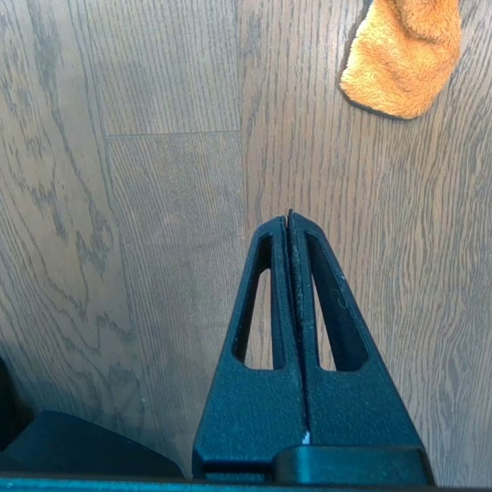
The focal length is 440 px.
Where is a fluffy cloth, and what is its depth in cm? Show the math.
Location: (403, 57)
Endpoints: (355, 36), (453, 67)
Span in the image = √((453 − 355)² + (67 − 36)²) = 103 px
Physical span ≈ 8.3 cm
Depth = focal length × physical span / span in the image = 440 × 8.3 / 103 = 35.5 cm
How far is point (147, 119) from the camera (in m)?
0.399
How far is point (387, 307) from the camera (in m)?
0.463
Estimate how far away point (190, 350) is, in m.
0.486
